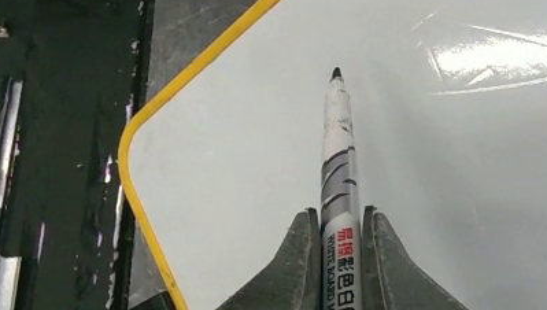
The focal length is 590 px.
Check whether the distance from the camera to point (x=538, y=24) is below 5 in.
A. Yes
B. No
B
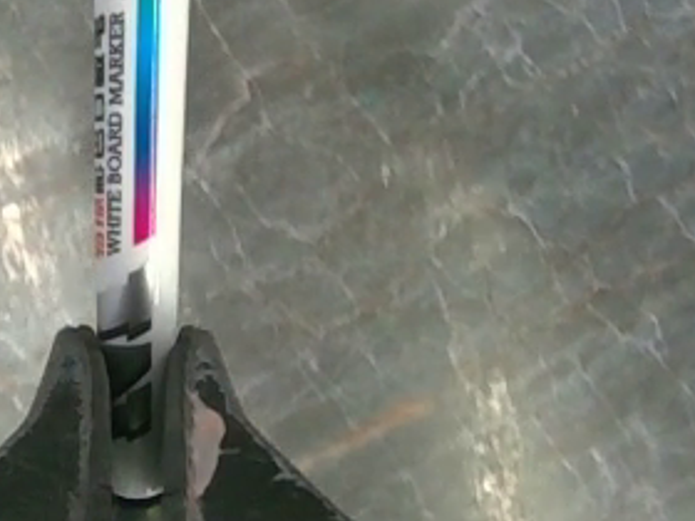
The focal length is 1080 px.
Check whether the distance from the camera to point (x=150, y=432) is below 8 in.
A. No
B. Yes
B
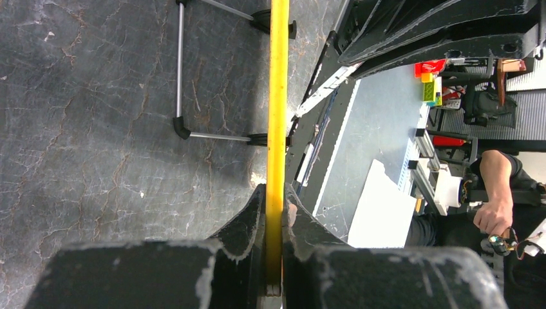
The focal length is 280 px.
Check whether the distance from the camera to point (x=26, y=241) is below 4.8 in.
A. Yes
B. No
B
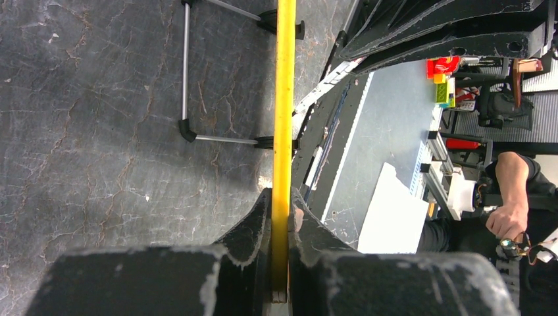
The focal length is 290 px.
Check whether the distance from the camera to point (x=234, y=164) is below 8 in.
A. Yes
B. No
B
